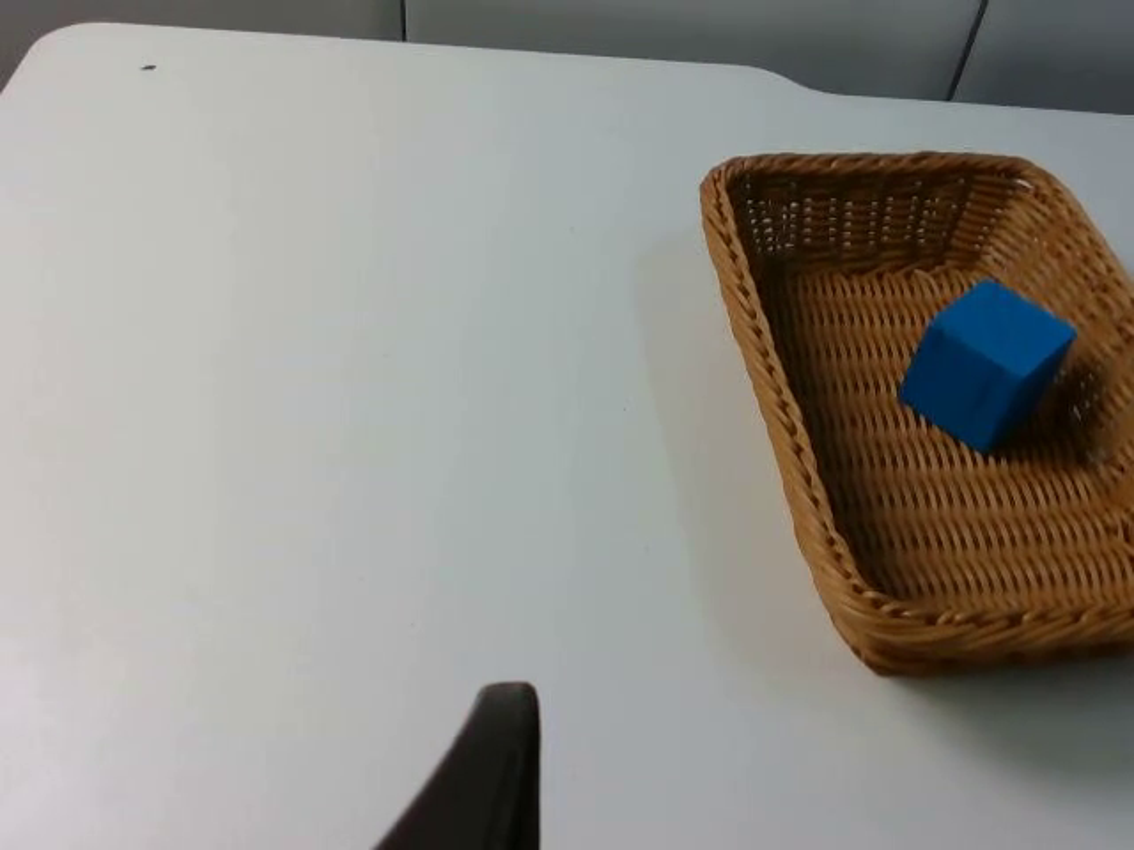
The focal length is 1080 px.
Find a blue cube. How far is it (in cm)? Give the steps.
Position in the image: (989, 353)
Edge pixels: (945, 429), (1023, 298)
Size in the image = √((1023 − 945)² + (429 − 298)²) = 152 px
Actual size ≈ 7.0 cm
Depth = focal length × actual size ÷ size in the image = 1080 × 7.0 ÷ 152 = 49.7 cm
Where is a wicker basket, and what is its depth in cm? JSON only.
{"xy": [954, 558], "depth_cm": 47.9}
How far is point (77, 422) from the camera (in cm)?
51.2
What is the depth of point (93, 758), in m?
0.405
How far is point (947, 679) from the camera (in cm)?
45.1
